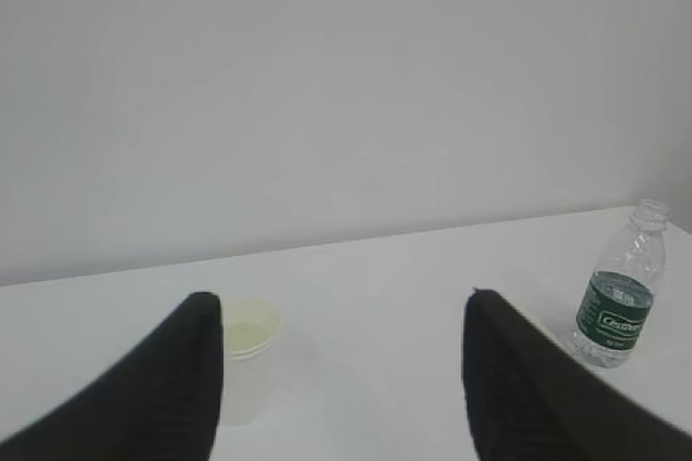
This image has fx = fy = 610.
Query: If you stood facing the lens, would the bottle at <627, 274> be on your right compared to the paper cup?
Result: no
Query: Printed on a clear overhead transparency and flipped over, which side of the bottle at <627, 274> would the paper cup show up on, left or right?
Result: right
